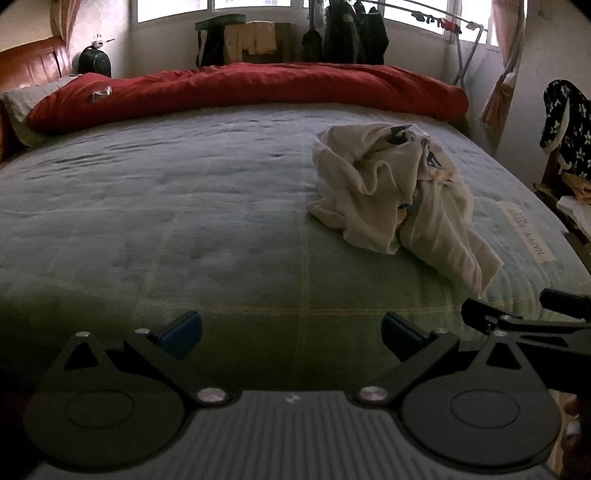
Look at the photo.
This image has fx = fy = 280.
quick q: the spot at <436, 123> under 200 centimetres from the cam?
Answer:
Yes.
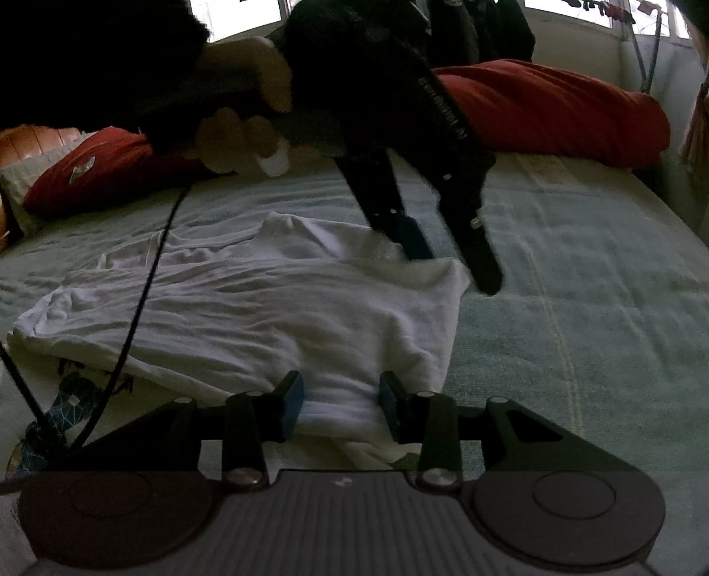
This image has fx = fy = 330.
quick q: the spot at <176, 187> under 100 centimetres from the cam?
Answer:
Yes.
